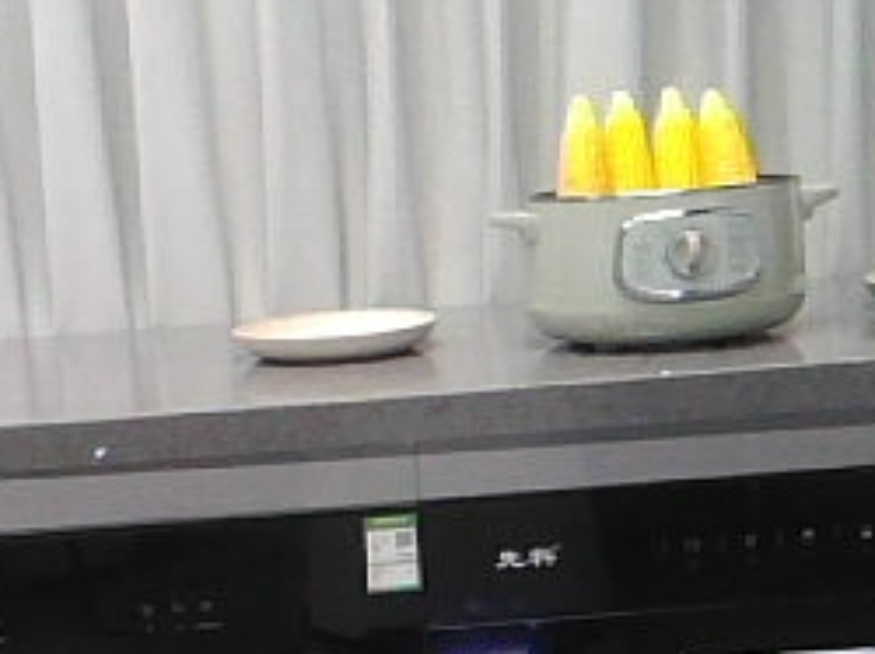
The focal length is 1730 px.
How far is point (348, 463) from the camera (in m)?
1.40
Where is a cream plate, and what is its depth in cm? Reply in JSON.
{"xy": [323, 337], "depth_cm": 156.5}
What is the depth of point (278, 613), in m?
1.43
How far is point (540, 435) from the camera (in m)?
1.39
